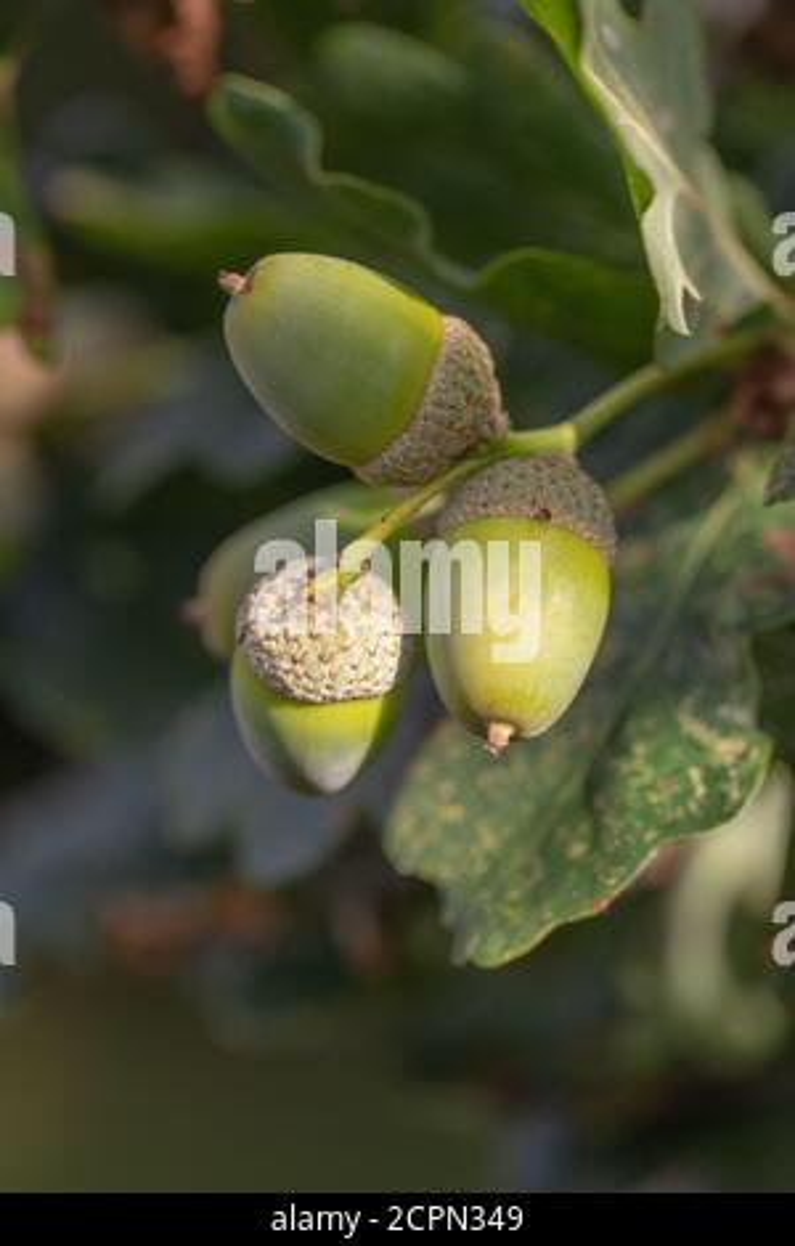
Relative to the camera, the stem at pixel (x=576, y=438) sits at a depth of 0.353 metres.
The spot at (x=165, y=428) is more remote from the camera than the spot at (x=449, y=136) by 0.071 metres.
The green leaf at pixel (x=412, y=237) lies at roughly 0.386 metres from the camera.
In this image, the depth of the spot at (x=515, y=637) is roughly 0.329 metres.
